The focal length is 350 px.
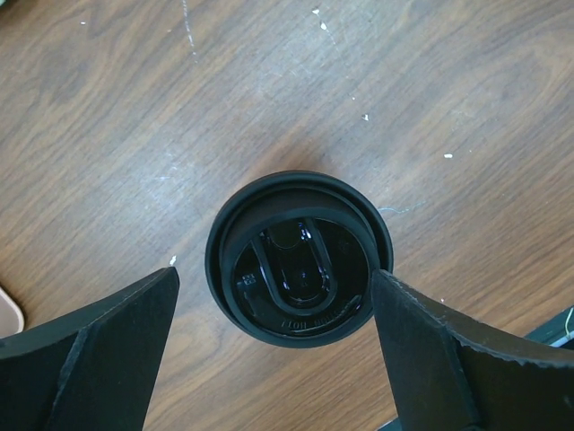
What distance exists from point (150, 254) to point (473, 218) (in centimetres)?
24.2

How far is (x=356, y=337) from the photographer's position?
280mm

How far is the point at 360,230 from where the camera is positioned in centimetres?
14.9

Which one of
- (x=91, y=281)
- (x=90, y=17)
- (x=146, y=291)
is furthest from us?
(x=91, y=281)

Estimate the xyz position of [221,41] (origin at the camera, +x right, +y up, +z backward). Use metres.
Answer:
(-0.046, 0.114, -0.225)

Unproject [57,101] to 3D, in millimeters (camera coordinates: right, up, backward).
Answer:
(-159, 79, -233)

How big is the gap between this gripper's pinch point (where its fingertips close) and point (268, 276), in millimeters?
5

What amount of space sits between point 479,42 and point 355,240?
0.569ft

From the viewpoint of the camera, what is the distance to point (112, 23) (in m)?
0.22

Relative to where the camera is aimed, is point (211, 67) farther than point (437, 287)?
No

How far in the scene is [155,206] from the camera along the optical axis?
0.25 m

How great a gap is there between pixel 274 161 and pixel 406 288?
150 mm

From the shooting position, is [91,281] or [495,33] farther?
[91,281]

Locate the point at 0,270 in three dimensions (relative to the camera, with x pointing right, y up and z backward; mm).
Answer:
(-224, -40, -265)

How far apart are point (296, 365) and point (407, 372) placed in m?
0.20

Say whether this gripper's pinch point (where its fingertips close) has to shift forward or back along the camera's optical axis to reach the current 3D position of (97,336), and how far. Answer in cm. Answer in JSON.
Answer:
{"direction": "back", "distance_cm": 6.3}

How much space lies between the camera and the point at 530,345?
74 mm

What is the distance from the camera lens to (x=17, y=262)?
263mm

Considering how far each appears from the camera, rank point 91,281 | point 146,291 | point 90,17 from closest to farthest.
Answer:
point 146,291 < point 90,17 < point 91,281

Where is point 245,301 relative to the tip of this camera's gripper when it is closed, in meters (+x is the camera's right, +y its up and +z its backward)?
(-0.013, -0.013, -0.009)

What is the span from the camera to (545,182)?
0.25 meters

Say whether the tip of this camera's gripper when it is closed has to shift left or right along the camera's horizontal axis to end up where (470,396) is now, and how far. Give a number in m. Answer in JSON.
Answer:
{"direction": "right", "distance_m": 0.044}

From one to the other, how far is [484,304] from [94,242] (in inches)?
11.97

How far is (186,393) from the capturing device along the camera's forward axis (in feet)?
0.96

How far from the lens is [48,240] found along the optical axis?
25.8cm

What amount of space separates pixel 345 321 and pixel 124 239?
0.18 meters

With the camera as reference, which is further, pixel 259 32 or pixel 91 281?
pixel 91 281
